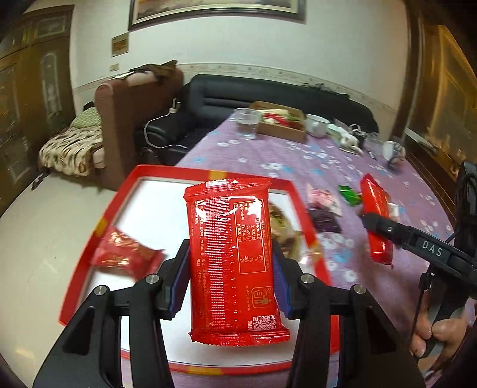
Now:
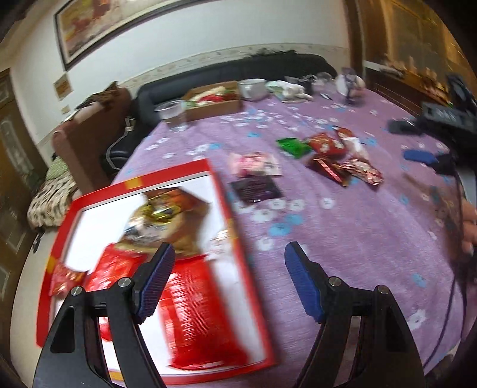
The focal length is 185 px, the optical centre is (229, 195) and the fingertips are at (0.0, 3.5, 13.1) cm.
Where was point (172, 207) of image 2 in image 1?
[278, 215]
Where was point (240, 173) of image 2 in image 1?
[313, 203]
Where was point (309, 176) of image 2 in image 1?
[358, 223]
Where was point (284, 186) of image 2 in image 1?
[342, 226]
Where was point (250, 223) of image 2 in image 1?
[321, 247]
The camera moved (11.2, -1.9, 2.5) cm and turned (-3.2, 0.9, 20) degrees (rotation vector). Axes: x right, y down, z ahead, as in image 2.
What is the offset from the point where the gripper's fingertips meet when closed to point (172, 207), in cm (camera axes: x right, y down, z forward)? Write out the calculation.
Same point in image 1: (278, 215)
Lens distortion: small
With the camera's turn undone = (278, 215) rotated by (3.2, -0.9, -20) degrees = (277, 187)
Parallax in x = 277 - 172 = 105 px
Pixels from centre = 277 - 229 = 48 px
Depth = (focal length * move right - pixels from centre * move ahead) / parallax = (185 * 11.2 - 48 * 2.5) / 105 = (2072 - 120) / 105 = 1952 / 105 = 18.6 cm
Right of the camera ≈ -6.0 cm
Down from the camera ≈ 1.2 cm
From the fingertips = (right, down, depth) - fingertips = (-6.0, 1.2, 18.6) - (0.0, 3.5, 13.1) = (-6.0, -2.3, 5.5) cm
Would the fingertips close on that exact spot? no
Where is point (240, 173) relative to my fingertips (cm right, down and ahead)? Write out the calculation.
Same point in image 1: (313, 203)
Lens distortion: too large to triangulate
Depth ≈ 25.6 cm
Right of the camera = (x - centre x) * depth / focal length = (240 - 229) * 25.6 / 185 = 1.5 cm
Down from the camera = (y - centre y) * depth / focal length = (173 - 195) * 25.6 / 185 = -3.0 cm
From the fingertips = (right, down, depth) - fingertips = (1.5, -3.0, 25.6) - (0.0, 3.5, 13.1) = (1.5, -6.5, 12.5) cm
Would the fingertips close on that exact spot? no
